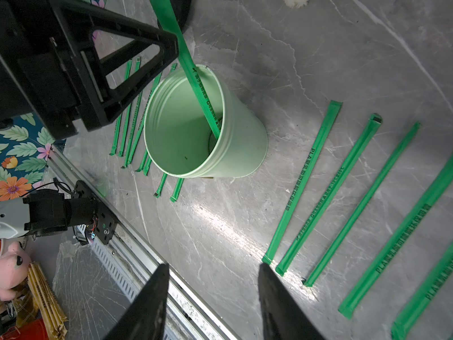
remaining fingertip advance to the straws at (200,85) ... 143 mm
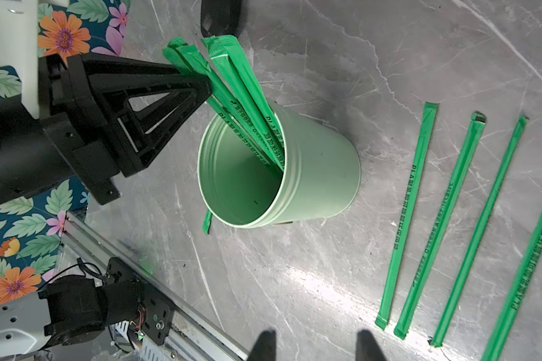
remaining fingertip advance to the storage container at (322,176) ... 196 mm
